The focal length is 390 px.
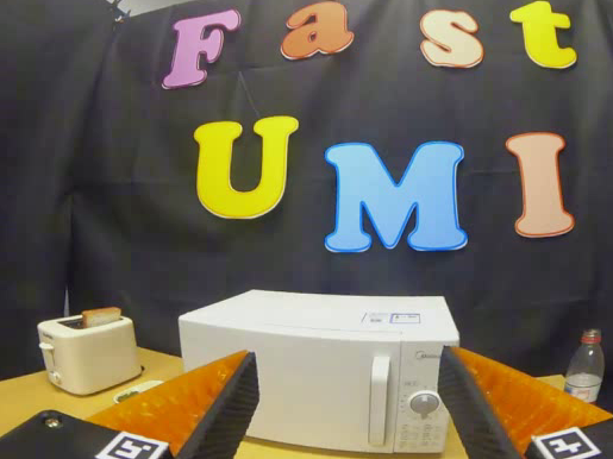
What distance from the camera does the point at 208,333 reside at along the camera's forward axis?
518 millimetres

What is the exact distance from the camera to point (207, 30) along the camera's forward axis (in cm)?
111.3

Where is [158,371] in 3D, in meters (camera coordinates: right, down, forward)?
(-0.361, 0.393, 0.836)

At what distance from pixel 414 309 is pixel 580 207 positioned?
1.821 ft

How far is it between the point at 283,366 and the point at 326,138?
67.4cm

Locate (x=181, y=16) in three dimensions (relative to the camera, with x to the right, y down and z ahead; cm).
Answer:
(-47.7, -85.7, 115.1)

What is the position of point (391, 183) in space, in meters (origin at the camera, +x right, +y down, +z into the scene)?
(0.201, -0.125, 0.908)

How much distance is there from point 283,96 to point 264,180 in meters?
0.27

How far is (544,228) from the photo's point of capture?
2.633ft

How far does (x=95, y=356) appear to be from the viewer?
0.65 m

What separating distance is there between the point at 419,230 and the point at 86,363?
0.79 meters

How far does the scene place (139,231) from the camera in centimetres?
106.6

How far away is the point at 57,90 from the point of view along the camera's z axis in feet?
3.33

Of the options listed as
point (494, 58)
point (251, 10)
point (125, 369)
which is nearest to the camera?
point (125, 369)

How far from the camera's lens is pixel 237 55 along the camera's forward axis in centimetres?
107.1

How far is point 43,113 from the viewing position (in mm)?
977

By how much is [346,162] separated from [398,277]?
1.127 ft

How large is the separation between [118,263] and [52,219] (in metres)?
0.27

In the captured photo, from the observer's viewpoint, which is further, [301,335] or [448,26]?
[448,26]

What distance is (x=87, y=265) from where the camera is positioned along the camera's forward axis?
1.08 meters

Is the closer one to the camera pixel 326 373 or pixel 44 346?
pixel 326 373

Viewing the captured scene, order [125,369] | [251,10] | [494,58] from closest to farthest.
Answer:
[125,369] < [494,58] < [251,10]

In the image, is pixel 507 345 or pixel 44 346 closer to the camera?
pixel 44 346
